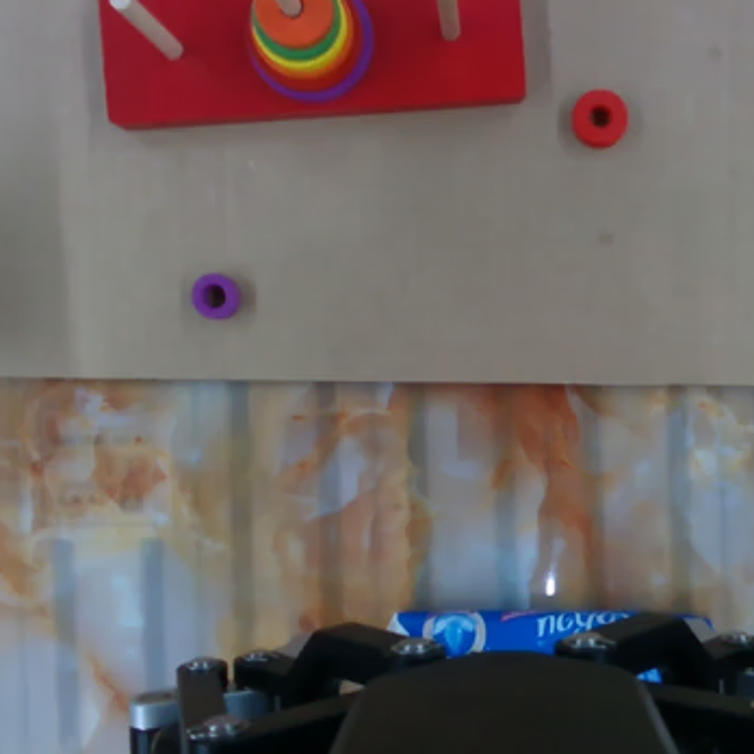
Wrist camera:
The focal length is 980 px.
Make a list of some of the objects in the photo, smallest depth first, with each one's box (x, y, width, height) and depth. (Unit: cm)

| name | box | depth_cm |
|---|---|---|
| red ring | [572, 89, 56, 61] | 43.5 |
| purple ring | [193, 273, 50, 48] | 43.9 |

